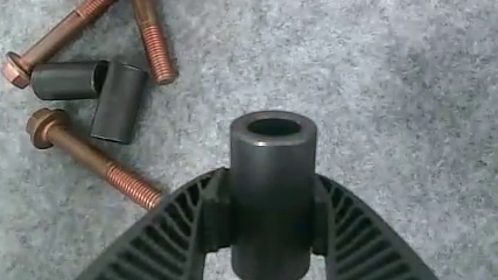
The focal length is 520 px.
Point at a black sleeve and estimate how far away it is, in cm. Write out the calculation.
Location: (274, 170)
Edge pixels: (232, 197), (313, 200)
Apparent size = sqrt((313 - 232)**2 + (200 - 197)**2) = 81 px
Physical size ~ 1.8 cm
Depth = focal length * physical size / apparent size = 520 * 1.8 / 81 = 11.6 cm
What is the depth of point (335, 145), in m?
0.219
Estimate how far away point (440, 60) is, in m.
0.216
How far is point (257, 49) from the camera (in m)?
0.239
